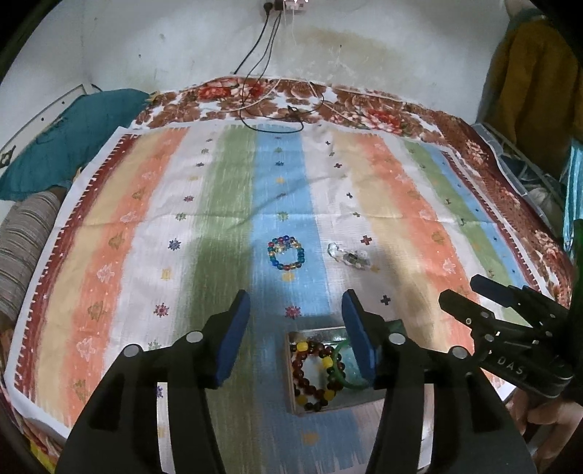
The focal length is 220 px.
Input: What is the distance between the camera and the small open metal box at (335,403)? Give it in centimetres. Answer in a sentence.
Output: In camera coordinates, the small open metal box at (335,403) has a depth of 21.9cm.
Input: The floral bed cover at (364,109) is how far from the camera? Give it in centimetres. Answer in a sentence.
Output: From where the picture was taken, the floral bed cover at (364,109) is about 76.1cm away.
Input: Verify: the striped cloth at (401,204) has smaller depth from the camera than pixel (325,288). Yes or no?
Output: no
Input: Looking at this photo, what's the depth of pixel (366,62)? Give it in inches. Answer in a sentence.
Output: The camera sees pixel (366,62) at a depth of 28.2in.
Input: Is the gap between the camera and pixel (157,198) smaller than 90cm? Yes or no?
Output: yes
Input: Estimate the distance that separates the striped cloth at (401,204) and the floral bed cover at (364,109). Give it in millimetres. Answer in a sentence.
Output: distance from the striped cloth at (401,204) to the floral bed cover at (364,109) is roughly 531mm
